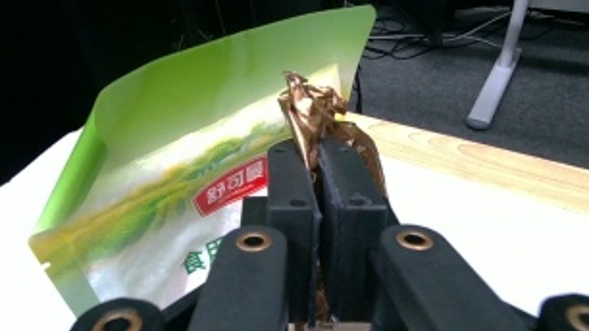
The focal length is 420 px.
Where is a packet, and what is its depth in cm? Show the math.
Position in the image: (166, 164)
Edges: (65, 299), (280, 21)
Span in the image = √((280 - 65)² + (299 - 21)²) = 351 px
Actual span ≈ 12.7 cm
Distance = focal length · actual span / span in the image = 420 · 12.7 / 351 = 15.2 cm
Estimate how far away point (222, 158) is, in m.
0.164
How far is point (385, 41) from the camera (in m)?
1.830
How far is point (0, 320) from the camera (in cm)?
30.4
